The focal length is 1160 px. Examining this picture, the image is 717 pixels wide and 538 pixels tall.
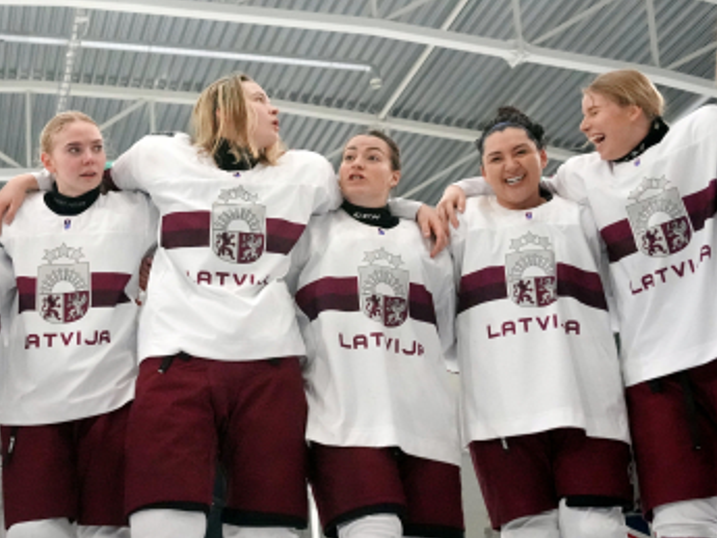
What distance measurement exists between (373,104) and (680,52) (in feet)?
10.7

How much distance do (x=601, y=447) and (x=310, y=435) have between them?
29.7 inches

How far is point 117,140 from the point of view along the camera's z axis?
13443mm

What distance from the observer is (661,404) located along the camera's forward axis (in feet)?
10.4

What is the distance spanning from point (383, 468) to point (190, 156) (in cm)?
102

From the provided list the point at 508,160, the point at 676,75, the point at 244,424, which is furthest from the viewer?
the point at 676,75

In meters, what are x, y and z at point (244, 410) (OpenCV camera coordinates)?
(-0.29, 0.36, 2.94)

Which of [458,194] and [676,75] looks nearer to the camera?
[458,194]

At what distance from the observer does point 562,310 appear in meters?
3.31

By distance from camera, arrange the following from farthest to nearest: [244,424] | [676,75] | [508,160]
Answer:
[676,75] → [508,160] → [244,424]

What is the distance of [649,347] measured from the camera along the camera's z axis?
10.6 feet

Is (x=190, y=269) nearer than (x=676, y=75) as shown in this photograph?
Yes

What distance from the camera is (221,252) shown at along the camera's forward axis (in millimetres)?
3105

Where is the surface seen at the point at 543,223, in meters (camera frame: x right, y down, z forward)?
(0.52, -0.13, 3.43)

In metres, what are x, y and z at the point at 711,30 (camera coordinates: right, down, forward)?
(3.51, -2.43, 12.31)

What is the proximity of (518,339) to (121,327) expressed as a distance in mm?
1096

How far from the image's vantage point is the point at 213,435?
9.40 ft

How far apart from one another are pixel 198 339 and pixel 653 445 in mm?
1197

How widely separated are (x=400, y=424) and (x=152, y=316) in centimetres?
71

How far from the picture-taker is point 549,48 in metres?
11.9

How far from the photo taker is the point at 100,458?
121 inches

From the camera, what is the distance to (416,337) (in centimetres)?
330
